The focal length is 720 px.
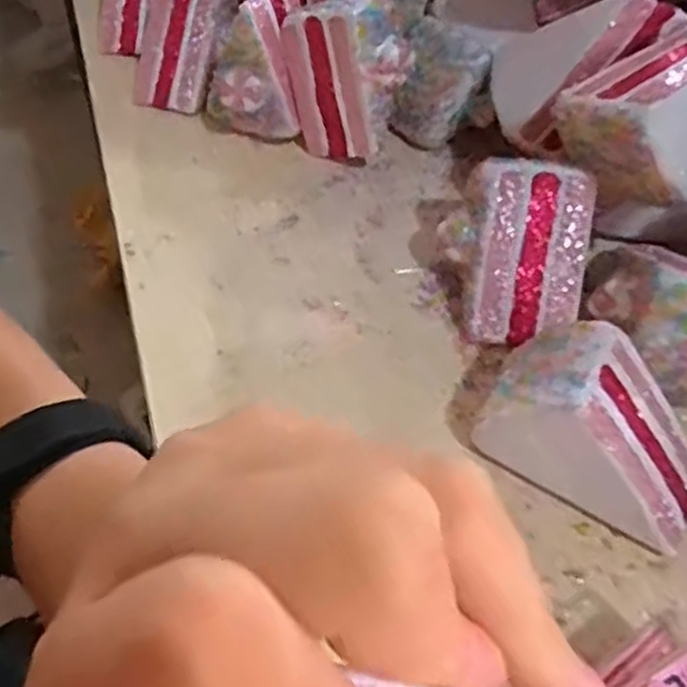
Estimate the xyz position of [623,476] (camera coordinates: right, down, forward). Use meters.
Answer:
(0.103, 0.049, 0.315)

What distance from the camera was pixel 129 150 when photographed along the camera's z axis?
437mm

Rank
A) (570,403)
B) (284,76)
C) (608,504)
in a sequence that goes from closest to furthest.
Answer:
(570,403), (608,504), (284,76)

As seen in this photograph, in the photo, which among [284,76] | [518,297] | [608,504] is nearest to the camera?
[608,504]

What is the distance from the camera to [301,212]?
0.420 meters

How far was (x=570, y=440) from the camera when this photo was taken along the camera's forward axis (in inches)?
12.09

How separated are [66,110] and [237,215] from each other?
1.423 m

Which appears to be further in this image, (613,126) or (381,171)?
(381,171)

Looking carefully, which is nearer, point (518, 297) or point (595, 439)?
point (595, 439)

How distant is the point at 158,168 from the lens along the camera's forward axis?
0.427m

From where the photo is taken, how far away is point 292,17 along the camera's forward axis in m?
0.395

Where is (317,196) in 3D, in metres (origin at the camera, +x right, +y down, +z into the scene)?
(-0.017, -0.089, 0.430)

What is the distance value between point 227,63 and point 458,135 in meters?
0.149

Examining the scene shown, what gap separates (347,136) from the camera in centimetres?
42.8

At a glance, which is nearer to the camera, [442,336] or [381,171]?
[442,336]

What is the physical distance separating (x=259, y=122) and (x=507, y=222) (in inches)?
6.53

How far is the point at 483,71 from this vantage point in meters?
0.418

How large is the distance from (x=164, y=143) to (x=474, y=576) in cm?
38.8

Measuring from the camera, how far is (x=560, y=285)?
374 millimetres

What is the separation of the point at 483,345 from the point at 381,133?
0.138 m

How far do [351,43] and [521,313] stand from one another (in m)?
0.167

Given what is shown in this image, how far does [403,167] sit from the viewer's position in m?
0.449

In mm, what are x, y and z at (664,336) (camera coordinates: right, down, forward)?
(132, -6, 347)
